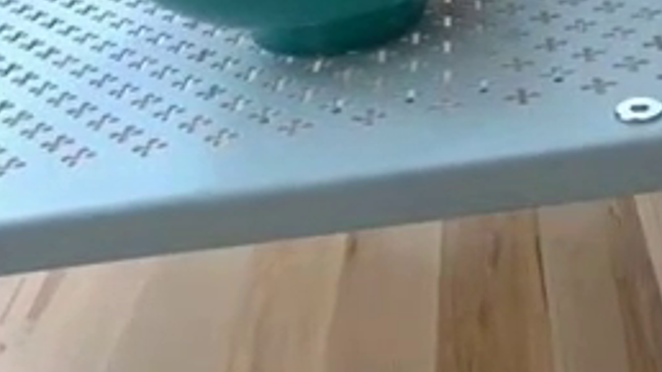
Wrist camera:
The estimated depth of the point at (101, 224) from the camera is 17.3 cm.
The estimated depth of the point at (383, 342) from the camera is 32.3 cm.
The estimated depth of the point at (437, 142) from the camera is 16.3 cm.
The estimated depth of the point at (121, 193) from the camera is 17.5 cm.
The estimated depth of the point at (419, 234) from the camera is 37.7 cm.
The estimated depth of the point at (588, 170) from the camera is 15.0 cm.
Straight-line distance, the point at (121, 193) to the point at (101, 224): 0.7 cm.
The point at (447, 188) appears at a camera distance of 15.7 cm.
